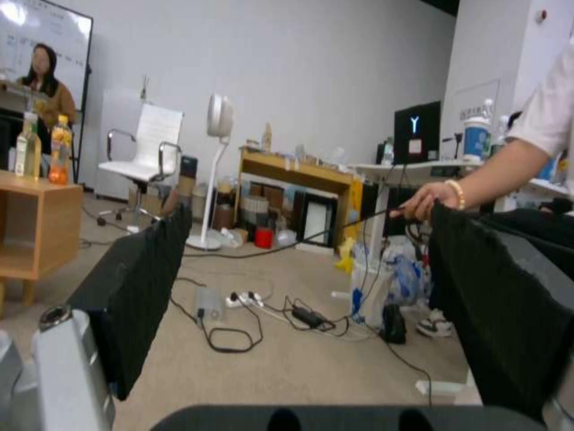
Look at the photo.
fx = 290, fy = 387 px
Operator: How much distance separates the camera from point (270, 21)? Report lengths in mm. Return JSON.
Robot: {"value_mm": 4095}
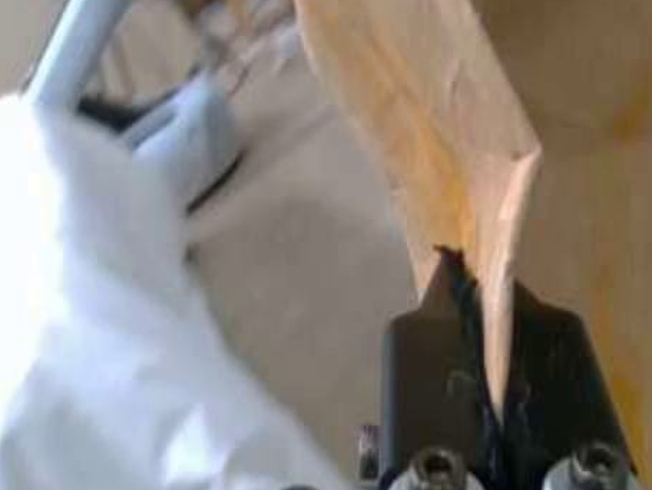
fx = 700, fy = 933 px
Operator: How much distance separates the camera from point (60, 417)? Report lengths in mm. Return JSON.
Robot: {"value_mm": 460}
